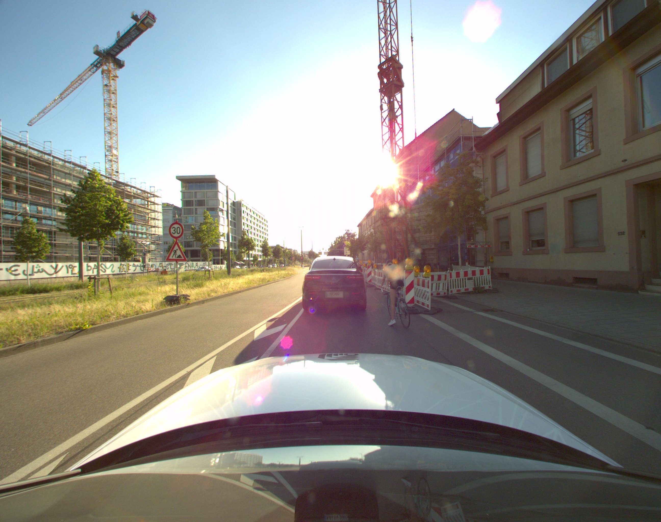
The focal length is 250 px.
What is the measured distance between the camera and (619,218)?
338 inches

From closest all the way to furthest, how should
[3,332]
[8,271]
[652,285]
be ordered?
[3,332]
[652,285]
[8,271]

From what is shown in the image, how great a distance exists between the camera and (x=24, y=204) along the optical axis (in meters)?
37.3

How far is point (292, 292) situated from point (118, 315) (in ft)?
22.4

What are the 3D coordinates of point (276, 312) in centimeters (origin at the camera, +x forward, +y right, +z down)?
(766, -183, 160)

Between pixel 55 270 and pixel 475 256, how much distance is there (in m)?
52.5

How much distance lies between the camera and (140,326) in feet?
19.8

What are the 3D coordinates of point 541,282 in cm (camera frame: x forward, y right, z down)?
(1177, 982, 107)

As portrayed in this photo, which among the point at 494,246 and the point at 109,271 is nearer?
the point at 494,246

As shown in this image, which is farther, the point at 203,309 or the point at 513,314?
the point at 203,309

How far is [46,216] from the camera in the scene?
38799 mm

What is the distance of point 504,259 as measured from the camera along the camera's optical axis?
1423 cm

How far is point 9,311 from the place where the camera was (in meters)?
8.77

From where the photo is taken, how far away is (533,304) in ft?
25.4

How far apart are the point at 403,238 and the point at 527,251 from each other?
613cm

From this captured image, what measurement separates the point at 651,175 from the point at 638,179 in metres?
0.30

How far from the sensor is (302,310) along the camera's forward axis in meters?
7.81

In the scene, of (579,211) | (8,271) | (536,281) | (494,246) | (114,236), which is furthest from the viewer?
(8,271)

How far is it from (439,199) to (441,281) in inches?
153

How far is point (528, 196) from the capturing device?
12.3 meters

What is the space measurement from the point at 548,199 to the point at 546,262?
113 inches

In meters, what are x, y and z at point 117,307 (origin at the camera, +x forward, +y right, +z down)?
(7.94, -7.00, 1.53)

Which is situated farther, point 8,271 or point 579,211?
point 8,271
